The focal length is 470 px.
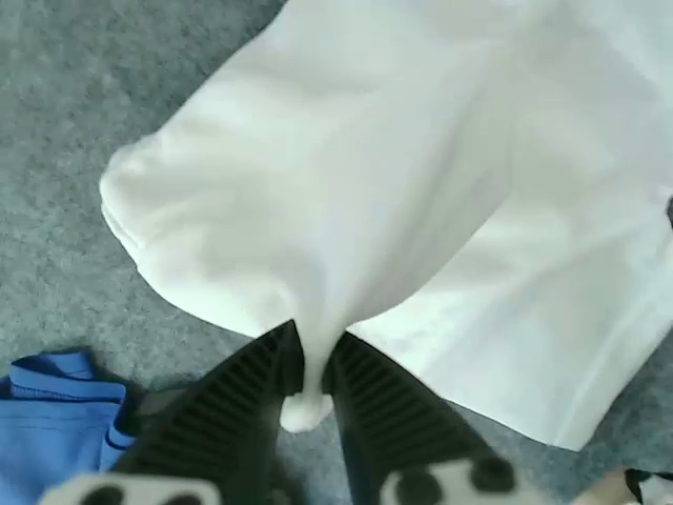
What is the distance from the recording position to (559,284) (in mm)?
216

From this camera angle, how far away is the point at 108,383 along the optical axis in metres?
0.269

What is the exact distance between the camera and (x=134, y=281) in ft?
0.849

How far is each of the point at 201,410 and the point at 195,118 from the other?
0.491ft

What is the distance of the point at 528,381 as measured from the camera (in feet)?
0.774

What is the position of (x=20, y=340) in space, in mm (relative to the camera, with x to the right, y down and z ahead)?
(-183, 50, 278)

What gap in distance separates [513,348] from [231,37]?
19.9cm

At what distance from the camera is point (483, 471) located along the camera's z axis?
7.7 centimetres

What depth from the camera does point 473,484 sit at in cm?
7.4

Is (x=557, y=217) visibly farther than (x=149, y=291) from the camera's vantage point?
No

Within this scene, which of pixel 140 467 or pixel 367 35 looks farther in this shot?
pixel 367 35

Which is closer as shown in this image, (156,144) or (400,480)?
(400,480)

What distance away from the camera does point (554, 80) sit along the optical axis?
7.88 inches

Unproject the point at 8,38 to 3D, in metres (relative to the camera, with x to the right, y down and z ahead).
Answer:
(-0.166, -0.109, 0.240)

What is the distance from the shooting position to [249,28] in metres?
0.222

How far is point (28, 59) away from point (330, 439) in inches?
10.01

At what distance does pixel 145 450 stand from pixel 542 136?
0.629 ft

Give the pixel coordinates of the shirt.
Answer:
(421, 169)
